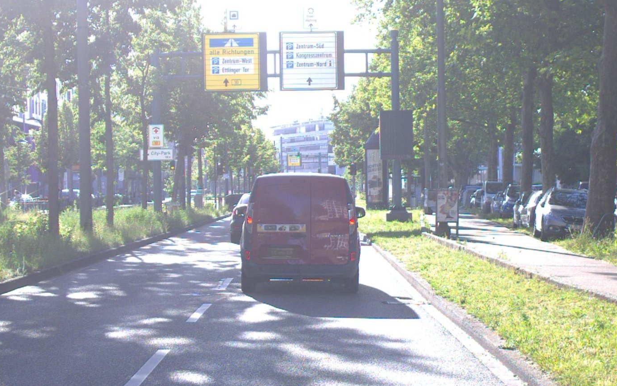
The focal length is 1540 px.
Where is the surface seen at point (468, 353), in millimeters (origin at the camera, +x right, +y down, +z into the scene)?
(1513, 1507, 14537)

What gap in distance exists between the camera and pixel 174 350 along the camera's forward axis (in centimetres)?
1473

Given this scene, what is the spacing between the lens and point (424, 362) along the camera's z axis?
13.8m

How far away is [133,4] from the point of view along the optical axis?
4406cm

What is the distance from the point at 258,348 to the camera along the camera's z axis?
48.4ft

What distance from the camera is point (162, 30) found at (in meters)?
46.6

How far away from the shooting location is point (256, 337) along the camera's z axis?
1589 cm

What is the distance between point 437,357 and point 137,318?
5.43 meters

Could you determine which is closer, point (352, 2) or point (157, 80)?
point (157, 80)

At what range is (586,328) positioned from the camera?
48.2 feet

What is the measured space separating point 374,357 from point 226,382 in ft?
7.10

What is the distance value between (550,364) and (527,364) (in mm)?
493

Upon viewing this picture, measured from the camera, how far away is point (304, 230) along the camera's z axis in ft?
71.1

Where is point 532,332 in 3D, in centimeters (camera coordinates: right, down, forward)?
(211, 131, 1445)

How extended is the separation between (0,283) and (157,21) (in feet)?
110

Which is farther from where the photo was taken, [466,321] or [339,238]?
[339,238]

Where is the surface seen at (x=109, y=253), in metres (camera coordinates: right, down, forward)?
(-4.15, 1.26, 32.03)

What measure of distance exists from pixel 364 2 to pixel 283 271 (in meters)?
52.8

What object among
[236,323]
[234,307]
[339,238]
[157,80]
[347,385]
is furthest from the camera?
[157,80]

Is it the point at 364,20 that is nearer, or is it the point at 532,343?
the point at 532,343

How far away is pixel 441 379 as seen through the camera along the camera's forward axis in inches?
492

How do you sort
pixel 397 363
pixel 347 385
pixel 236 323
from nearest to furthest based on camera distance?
pixel 347 385 → pixel 397 363 → pixel 236 323

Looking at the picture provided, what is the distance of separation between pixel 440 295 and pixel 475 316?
4.05 meters
